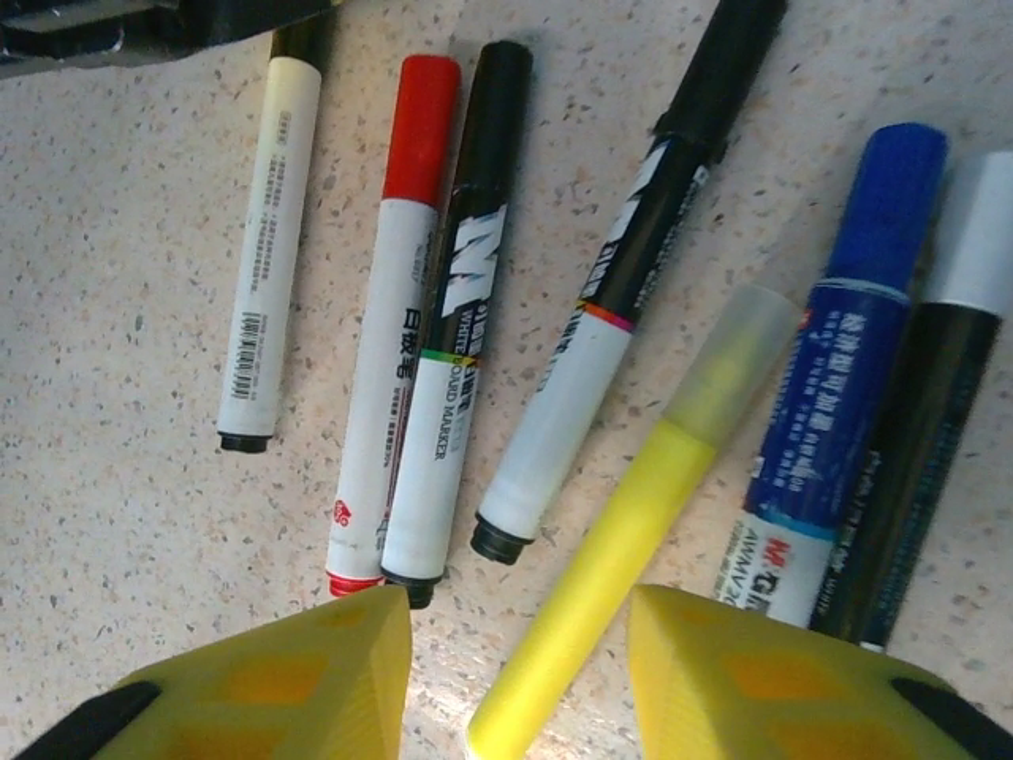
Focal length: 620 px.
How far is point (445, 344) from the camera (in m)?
0.155
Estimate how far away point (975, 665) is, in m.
0.128
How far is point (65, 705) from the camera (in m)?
0.217
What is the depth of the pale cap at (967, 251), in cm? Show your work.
Physical size ≈ 2.9 cm
Endpoints: (967, 162), (967, 306)
Size in the image = 306 − 162 = 144 px
Distance from the camera = focal length × physical size / size in the image = 620 × 2.9 / 144 = 12.5 cm
